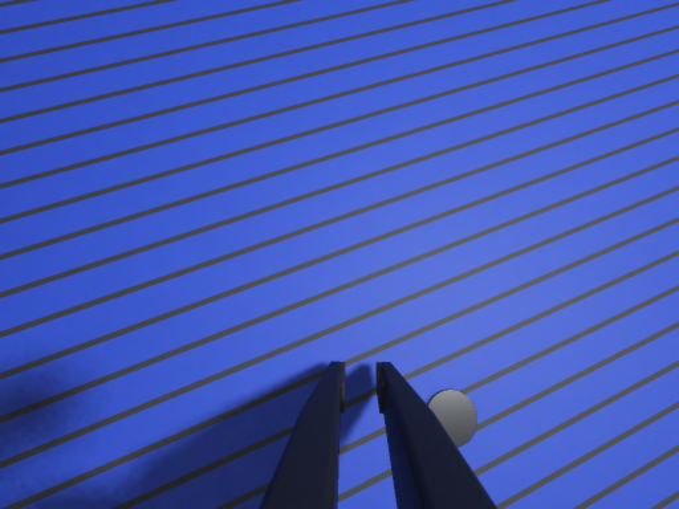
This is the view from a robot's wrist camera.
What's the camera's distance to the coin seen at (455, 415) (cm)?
The camera is 17.5 centimeters from the coin seen at (455, 415).
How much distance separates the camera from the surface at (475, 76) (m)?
I'd estimate 0.227 meters.
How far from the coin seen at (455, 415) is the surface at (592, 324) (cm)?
Close to 9.2 centimeters.
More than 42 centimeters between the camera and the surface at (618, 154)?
No
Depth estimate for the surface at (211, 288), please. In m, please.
About 0.177 meters.
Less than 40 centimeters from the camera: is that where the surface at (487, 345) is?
Yes
